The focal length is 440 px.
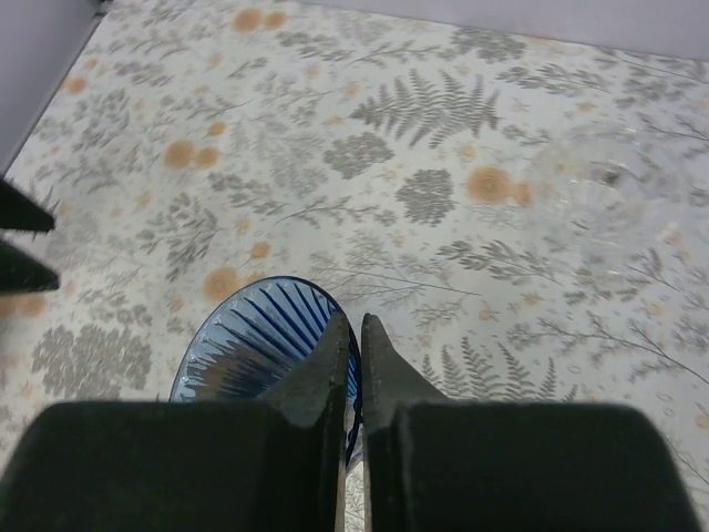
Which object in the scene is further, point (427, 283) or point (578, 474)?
point (427, 283)

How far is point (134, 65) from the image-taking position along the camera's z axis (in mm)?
579

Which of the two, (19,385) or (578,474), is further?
(19,385)

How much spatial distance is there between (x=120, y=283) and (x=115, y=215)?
0.287 feet

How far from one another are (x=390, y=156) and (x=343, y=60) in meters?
0.146

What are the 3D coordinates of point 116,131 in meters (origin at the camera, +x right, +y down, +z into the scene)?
(-0.310, -0.179, 0.551)

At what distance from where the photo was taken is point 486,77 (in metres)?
0.456

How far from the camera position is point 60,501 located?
2.9cm

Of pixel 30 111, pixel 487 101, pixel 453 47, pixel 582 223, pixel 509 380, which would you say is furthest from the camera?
pixel 30 111

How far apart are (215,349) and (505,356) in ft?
0.879

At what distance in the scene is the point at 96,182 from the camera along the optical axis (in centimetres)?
53.3

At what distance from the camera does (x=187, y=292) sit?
1.505 ft

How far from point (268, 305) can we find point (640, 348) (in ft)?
1.053

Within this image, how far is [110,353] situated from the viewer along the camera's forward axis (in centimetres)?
45.8

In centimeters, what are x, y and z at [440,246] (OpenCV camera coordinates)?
(7.7, -2.3, 41.3)

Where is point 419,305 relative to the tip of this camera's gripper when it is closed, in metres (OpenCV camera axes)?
(0.057, 0.013, 0.252)

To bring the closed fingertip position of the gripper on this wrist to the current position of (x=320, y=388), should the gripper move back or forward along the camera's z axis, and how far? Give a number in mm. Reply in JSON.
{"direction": "back", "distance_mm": 65}

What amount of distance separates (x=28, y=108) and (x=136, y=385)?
0.492 m

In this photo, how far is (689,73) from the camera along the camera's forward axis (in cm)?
40.8

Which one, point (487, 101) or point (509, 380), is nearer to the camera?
point (509, 380)

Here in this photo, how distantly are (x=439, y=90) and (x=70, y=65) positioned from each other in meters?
0.543

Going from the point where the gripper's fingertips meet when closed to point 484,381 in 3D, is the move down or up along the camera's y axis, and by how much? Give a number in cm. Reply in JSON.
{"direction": "down", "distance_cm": 7.5}

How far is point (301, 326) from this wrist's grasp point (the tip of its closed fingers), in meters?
0.037

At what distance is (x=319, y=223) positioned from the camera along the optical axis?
448mm

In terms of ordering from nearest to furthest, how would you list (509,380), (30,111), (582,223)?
(509,380)
(582,223)
(30,111)

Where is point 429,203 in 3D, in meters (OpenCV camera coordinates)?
(0.069, -0.066, 0.428)

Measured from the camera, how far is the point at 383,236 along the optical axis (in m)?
0.428
